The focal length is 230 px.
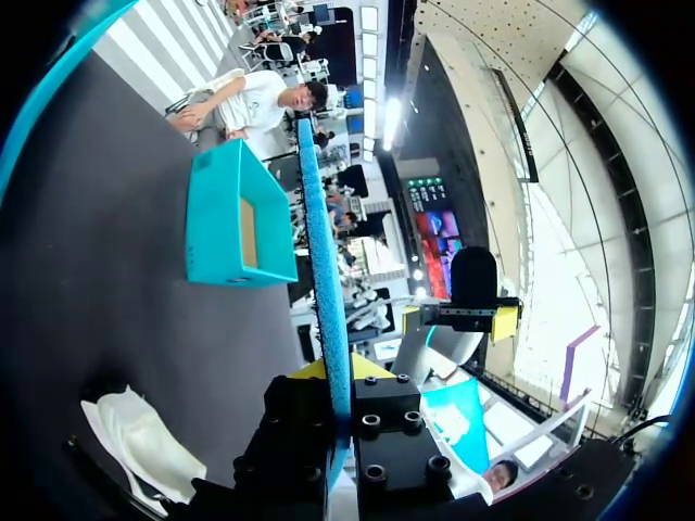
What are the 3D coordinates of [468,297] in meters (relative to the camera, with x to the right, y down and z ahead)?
(0.158, 0.041, 0.263)

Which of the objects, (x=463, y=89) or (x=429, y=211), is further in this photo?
(x=429, y=211)

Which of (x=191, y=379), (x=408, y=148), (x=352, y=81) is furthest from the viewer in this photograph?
(x=408, y=148)

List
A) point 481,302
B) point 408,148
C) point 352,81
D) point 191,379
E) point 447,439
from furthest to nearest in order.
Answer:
point 408,148, point 352,81, point 447,439, point 191,379, point 481,302

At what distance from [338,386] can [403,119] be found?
7.44 metres

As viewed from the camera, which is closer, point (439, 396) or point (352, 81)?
point (439, 396)

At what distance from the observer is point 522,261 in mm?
4131

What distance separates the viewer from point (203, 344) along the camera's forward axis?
0.39 metres

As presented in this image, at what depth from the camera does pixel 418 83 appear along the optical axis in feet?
15.99

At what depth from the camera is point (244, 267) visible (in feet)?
1.25

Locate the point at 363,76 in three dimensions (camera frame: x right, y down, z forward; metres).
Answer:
(0.477, -5.066, 4.601)

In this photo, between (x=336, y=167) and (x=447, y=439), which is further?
(x=336, y=167)

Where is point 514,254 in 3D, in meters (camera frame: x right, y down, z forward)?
(3.902, -0.258, 4.276)

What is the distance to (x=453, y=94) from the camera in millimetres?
4227

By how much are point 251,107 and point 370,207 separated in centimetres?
534.1

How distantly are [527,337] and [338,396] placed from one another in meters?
5.88

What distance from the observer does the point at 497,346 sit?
4.61m

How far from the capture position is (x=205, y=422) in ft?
1.01

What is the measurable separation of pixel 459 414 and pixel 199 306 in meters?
1.70

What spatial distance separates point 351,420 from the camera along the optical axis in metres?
0.06

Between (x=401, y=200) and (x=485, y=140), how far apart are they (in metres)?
2.91

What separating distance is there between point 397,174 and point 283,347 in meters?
6.30

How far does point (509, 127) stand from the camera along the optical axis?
3615mm
